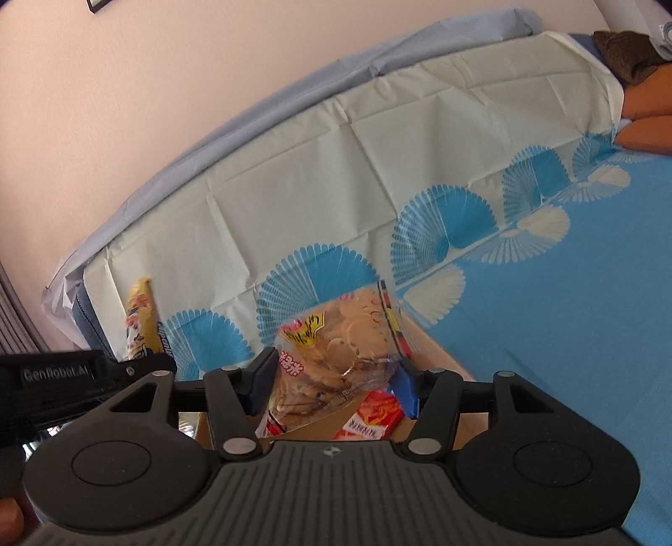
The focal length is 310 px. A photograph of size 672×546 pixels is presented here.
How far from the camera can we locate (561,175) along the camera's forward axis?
0.61 m

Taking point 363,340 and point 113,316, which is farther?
point 113,316

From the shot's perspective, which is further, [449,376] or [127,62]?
[127,62]

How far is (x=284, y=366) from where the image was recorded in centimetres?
12.5

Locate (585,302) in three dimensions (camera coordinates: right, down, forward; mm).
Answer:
(348, 30, 328)

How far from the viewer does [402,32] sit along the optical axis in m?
0.66

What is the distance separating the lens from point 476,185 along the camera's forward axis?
610 millimetres

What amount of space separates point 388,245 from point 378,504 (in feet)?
1.95

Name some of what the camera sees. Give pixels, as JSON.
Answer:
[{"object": "box", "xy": [433, 357]}, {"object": "yellow packet", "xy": [141, 324]}]

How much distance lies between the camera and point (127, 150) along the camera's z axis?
66.1 cm

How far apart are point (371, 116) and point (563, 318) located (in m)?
0.52

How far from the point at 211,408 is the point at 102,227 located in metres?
0.76

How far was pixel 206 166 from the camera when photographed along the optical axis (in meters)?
0.59

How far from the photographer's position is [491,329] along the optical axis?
1.322ft

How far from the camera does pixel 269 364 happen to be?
11.6cm

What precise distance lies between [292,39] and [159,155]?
46.7 cm

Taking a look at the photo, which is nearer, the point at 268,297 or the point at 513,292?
the point at 513,292

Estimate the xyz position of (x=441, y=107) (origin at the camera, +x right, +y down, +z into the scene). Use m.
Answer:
(0.240, -0.384, 0.589)
